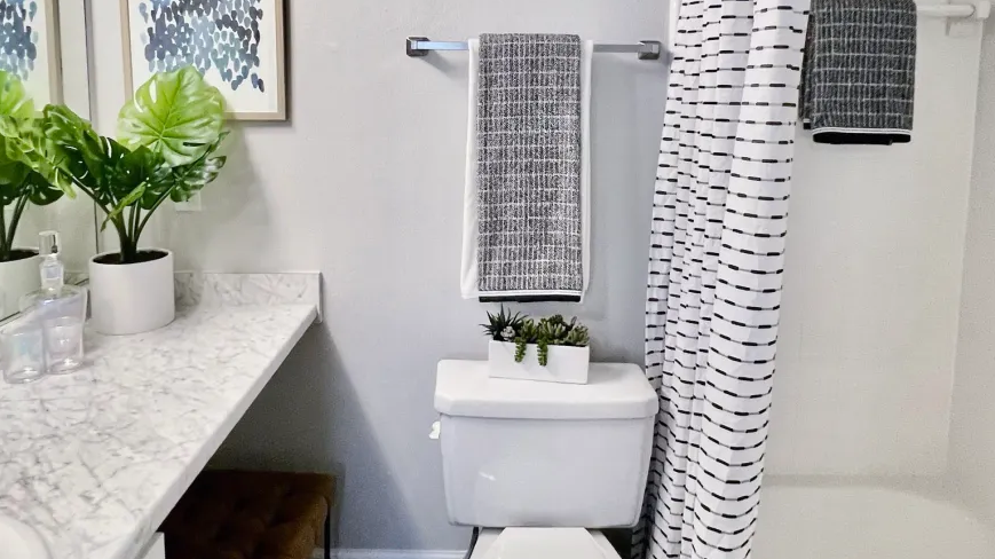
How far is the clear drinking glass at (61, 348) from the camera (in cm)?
167.2
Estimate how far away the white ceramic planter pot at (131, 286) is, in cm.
191.2
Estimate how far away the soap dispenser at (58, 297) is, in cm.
168.3
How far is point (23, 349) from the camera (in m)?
1.623
